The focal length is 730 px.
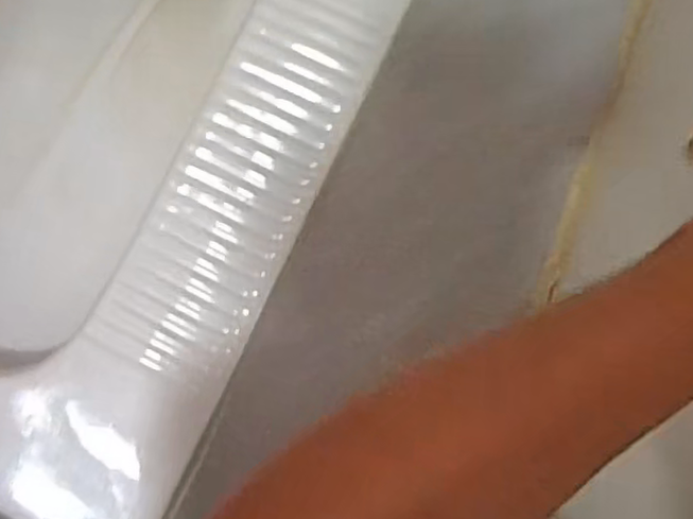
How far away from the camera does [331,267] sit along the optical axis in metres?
0.58

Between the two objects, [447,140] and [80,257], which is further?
[80,257]

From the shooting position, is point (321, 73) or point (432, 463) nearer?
point (432, 463)

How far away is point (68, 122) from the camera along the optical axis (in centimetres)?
66.0

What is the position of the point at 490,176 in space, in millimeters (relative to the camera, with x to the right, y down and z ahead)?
(114, -71, 628)

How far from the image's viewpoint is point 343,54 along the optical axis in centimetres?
57.7

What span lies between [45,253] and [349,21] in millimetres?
349

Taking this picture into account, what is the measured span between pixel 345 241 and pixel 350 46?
0.511ft

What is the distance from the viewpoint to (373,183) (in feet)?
1.93

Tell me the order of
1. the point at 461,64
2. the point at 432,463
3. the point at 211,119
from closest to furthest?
the point at 432,463
the point at 211,119
the point at 461,64

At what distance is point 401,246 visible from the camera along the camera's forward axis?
60.5cm

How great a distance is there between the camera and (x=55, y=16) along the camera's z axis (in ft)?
2.08

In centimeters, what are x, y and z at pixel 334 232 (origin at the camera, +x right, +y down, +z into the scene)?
(-1.1, -2.2, 57.5)

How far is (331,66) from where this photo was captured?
575mm

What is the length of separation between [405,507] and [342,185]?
0.38 meters

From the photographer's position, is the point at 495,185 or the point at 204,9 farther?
the point at 204,9

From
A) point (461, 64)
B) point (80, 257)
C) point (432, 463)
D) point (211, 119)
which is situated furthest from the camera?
point (80, 257)

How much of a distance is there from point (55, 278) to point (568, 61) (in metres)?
0.49

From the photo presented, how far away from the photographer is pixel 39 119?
25.19 inches

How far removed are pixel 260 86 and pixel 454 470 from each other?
0.41 metres

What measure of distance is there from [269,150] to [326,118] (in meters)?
0.05

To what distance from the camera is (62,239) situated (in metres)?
0.67

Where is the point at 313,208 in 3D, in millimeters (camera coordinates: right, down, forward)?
(-27, -40, 562)
